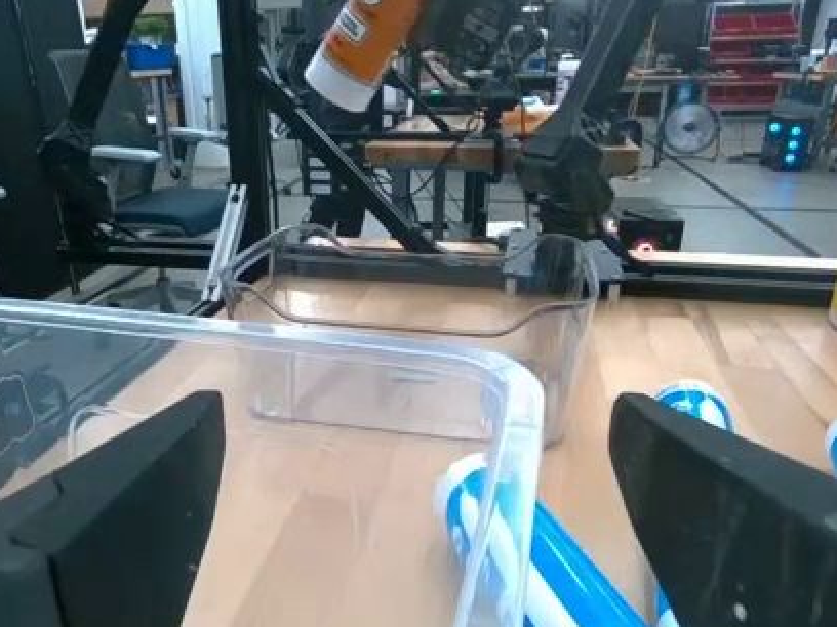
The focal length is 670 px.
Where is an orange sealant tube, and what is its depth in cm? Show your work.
Pixel: (378, 17)
Opposite edges: (345, 5), (403, 39)
Apparent size = sqrt((403 - 345)^2 + (39 - 5)^2) = 67 px
Physical size: about 4.3 cm
Distance from the camera = focal length * physical size / apparent size = 670 * 4.3 / 67 = 43.0 cm
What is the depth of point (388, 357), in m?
0.238
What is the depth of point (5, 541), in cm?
6.1
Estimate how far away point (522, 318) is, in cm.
67.1
